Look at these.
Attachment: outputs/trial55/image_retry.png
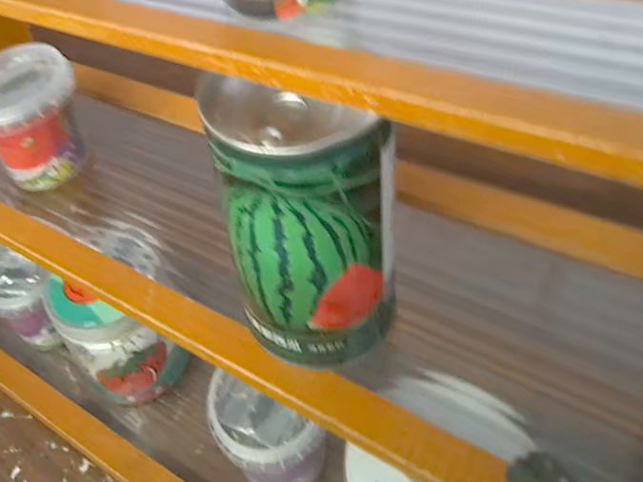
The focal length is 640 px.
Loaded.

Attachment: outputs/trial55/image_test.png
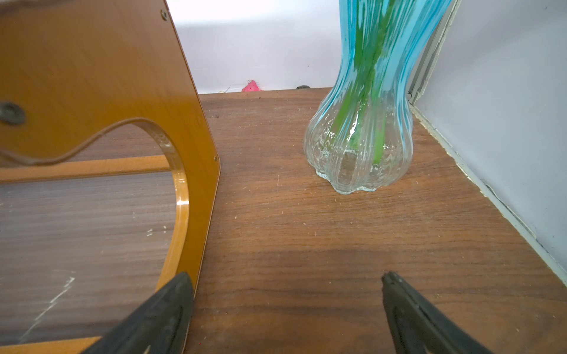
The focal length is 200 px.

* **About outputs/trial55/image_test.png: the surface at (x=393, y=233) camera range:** 0.19 m
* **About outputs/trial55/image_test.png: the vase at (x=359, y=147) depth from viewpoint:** 0.19 m
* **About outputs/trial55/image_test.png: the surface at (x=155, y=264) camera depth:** 0.18 m
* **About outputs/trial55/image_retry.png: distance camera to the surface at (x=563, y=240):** 0.34 m
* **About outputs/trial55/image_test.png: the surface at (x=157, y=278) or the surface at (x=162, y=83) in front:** The surface at (x=162, y=83)
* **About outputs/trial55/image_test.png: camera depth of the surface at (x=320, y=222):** 0.20 m
